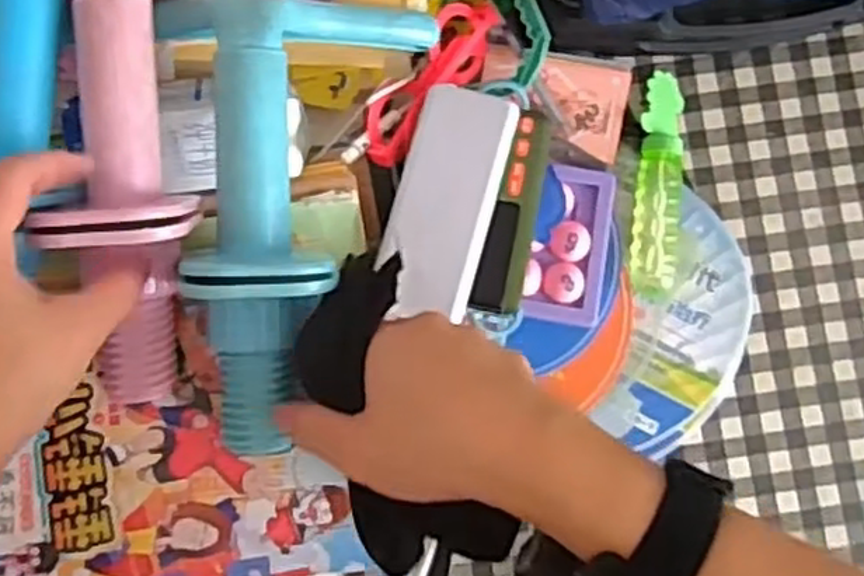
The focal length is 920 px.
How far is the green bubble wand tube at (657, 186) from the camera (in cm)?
56.1
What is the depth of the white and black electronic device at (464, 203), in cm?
49.2
